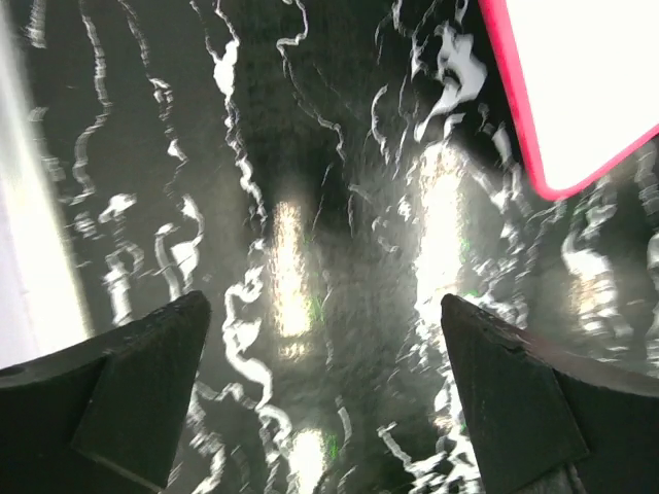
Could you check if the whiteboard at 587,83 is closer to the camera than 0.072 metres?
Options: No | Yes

No

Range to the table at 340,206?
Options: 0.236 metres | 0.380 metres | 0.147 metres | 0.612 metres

0.236 metres

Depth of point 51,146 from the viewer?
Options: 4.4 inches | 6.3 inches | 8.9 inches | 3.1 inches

8.9 inches

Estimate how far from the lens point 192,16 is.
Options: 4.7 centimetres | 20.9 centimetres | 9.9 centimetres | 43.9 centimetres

20.9 centimetres

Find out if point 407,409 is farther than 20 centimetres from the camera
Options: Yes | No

Yes

